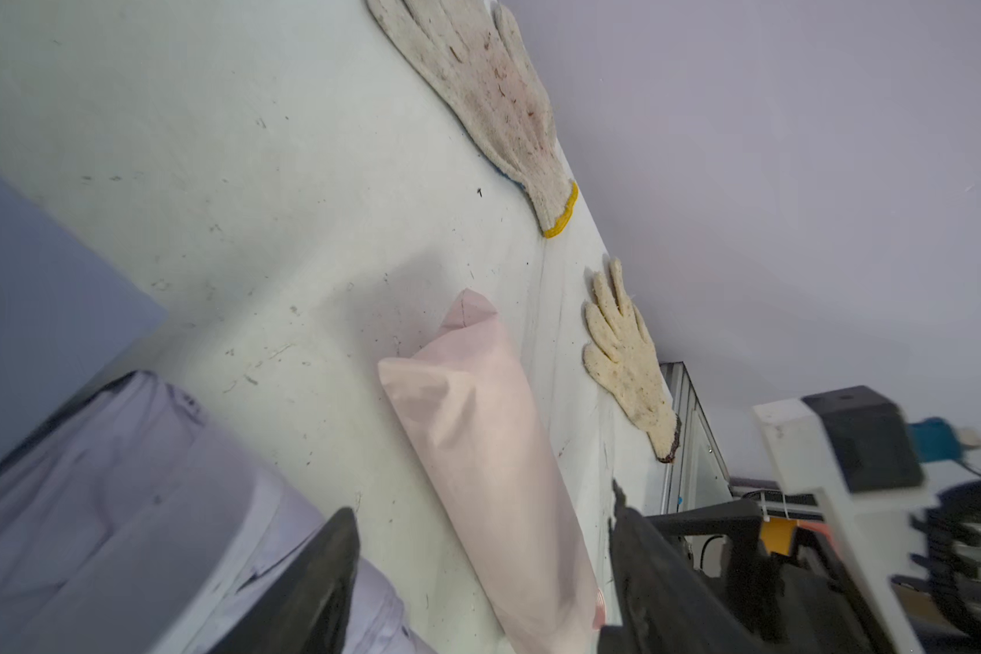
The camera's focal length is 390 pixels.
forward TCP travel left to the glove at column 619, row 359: 256 millimeters
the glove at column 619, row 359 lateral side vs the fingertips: right
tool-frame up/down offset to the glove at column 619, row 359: down by 124 millimeters
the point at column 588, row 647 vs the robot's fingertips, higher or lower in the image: lower
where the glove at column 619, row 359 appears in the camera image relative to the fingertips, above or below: above
